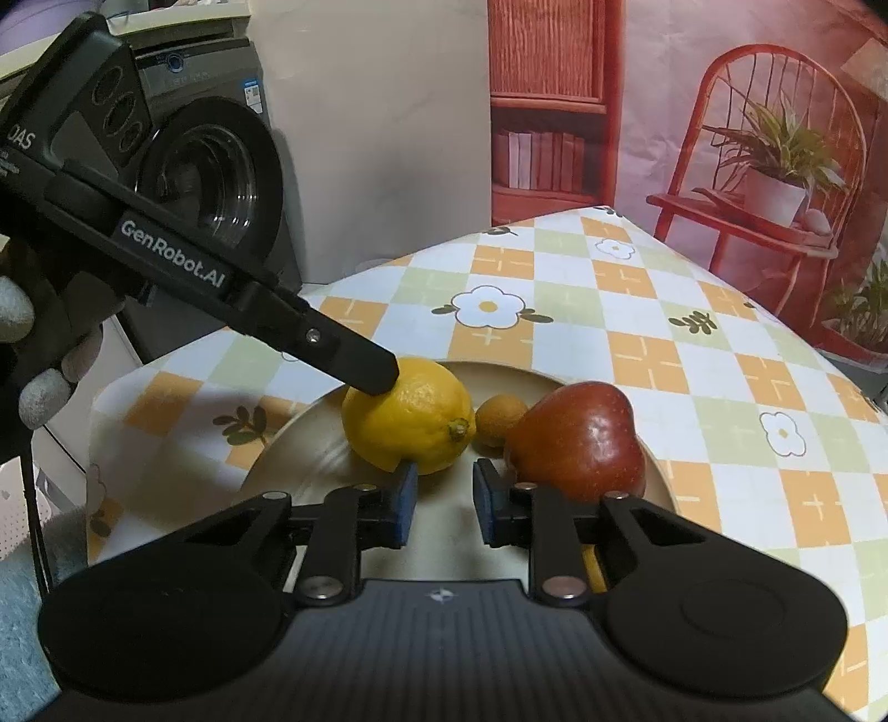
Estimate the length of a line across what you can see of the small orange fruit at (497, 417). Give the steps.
True span ≈ 2.8 cm
Opposite edges: (480, 442), (512, 395)
Span in pixels = √((512 - 480)² + (442 - 395)²) = 57 px
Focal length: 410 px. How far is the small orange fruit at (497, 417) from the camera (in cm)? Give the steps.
Depth = focal length · true span / span in pixels = 410 · 2.8 / 57 = 20.1 cm
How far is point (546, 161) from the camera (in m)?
0.605
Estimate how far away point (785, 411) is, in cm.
21.5
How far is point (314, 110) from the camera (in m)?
0.907
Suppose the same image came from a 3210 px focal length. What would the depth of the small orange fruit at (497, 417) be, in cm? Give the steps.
Depth = focal length · true span / span in pixels = 3210 · 2.8 / 57 = 157.7 cm
